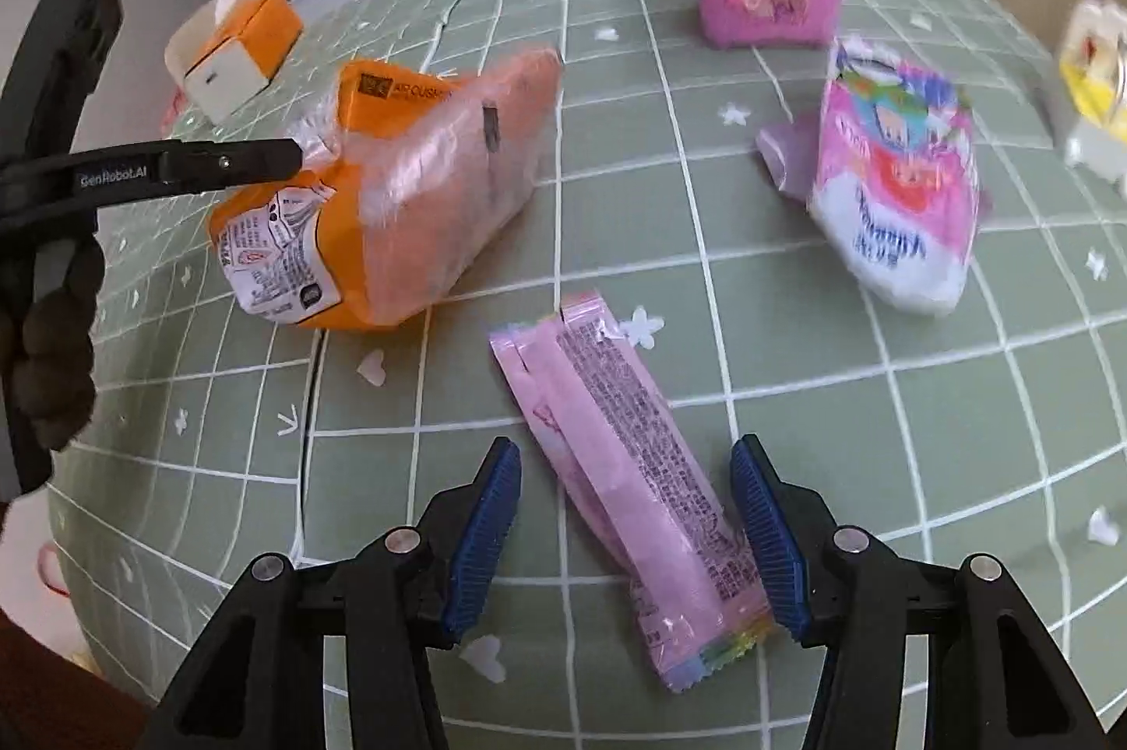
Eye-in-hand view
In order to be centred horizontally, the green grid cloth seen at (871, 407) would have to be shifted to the left.
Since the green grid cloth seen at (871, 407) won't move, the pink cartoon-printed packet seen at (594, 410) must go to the right in the image to meet it.
